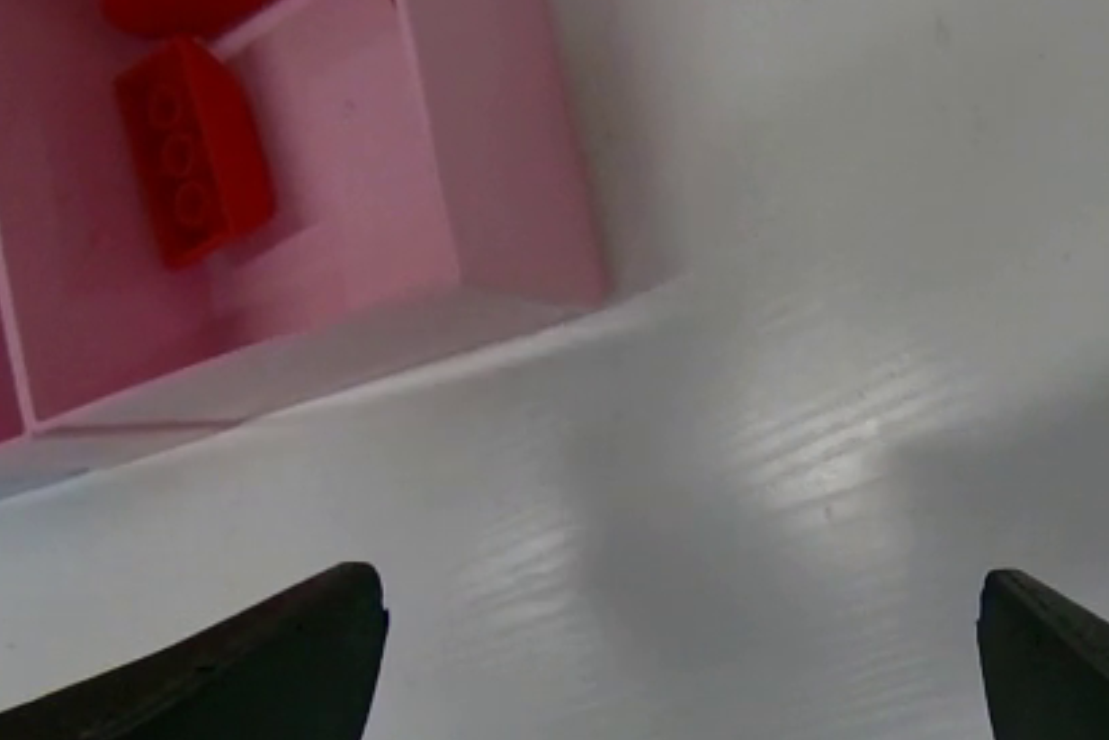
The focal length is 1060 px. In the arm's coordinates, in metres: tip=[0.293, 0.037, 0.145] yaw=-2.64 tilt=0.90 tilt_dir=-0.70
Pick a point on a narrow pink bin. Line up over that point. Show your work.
Narrow pink bin: pixel (31, 349)
Going straight down, the gripper lands at: (912, 509)
Error right in the picture ≈ -0.224 m
Error up in the picture ≈ 0.042 m
Picture right, in the arm's axes = (cos(yaw), sin(yaw)) = (cos(-2.64), sin(-2.64)) = (-0.877, -0.481)
Picture up, in the arm's axes = (-sin(yaw), cos(yaw)) = (0.481, -0.877)
Move = error right × picture right + error up × picture up = -0.224 × (-0.877, -0.481) + 0.042 × (0.481, -0.877) = (0.217, 0.071) m
Goal = tip + move = (0.293, 0.037) + (0.217, 0.071) = (0.510, 0.108) m
Distance to move = √(0.217² + 0.071²) = 0.228 m
Lined up to begin with (within 0.02 m)? 0.228 ≥ 0.02, so no
